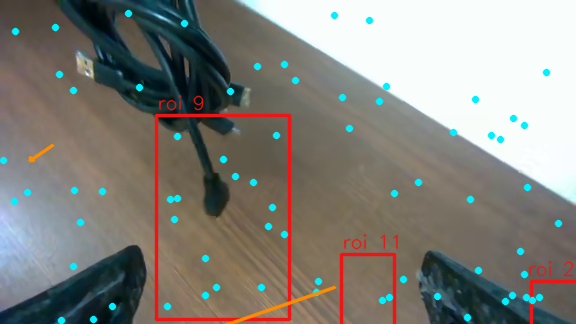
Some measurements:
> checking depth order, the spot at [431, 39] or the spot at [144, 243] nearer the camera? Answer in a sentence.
The spot at [144, 243] is closest.
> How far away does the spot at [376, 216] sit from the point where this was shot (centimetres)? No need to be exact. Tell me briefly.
42 cm or so.
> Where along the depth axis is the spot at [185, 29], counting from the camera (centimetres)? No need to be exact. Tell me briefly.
Roughly 14 cm from the viewpoint.
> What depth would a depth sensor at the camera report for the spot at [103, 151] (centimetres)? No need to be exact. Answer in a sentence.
I'd estimate 43 cm.
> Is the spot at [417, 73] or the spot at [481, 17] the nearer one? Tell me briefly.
The spot at [481, 17], it seems.
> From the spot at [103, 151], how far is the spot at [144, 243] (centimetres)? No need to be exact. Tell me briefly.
~17 cm
